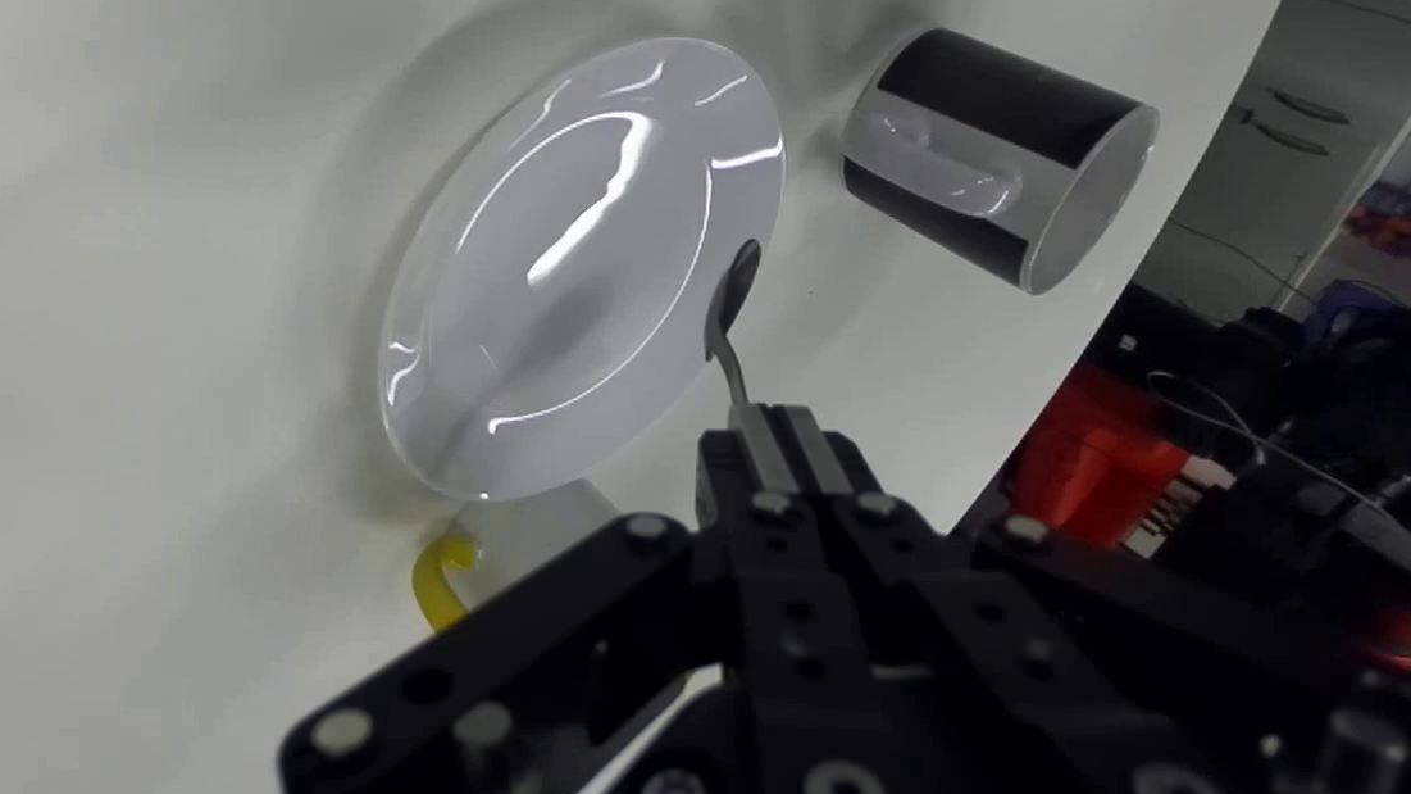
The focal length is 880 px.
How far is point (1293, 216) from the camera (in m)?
2.195
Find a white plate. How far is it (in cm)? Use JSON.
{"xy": [609, 194], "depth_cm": 31.5}
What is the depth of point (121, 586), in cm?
27.2
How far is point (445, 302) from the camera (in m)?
0.293
